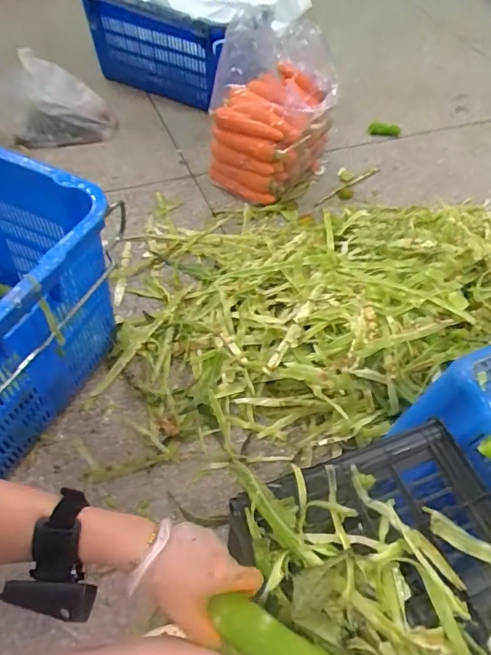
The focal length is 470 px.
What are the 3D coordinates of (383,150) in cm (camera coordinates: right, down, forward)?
(43.2, -55.2, 148.6)

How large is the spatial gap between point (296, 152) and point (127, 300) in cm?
55.9

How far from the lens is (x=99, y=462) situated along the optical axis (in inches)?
34.05

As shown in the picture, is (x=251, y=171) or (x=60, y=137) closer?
(x=251, y=171)

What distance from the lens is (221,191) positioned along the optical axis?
1346mm

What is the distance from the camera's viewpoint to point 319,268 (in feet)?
3.65

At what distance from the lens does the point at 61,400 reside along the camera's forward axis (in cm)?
88.9

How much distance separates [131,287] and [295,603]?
82.4 cm

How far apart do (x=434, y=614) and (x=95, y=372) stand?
0.73 meters

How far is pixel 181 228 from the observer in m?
1.21

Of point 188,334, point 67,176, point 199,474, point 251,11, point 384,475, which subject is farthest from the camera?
point 251,11

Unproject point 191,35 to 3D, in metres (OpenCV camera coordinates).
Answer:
(-0.143, -0.775, 1.287)

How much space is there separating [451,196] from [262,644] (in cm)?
131.1

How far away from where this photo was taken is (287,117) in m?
1.13

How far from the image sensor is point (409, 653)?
0.43 metres

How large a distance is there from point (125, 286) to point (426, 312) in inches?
26.42

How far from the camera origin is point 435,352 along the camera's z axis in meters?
0.90

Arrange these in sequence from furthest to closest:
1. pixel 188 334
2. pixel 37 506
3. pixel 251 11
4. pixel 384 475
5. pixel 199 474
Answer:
pixel 251 11
pixel 188 334
pixel 199 474
pixel 384 475
pixel 37 506

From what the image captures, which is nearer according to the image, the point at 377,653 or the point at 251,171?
the point at 377,653

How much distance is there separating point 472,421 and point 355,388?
314mm

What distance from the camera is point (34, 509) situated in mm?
392

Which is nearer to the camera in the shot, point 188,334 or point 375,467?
point 375,467

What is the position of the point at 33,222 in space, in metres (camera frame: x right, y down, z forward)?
(-0.394, -0.195, 0.897)
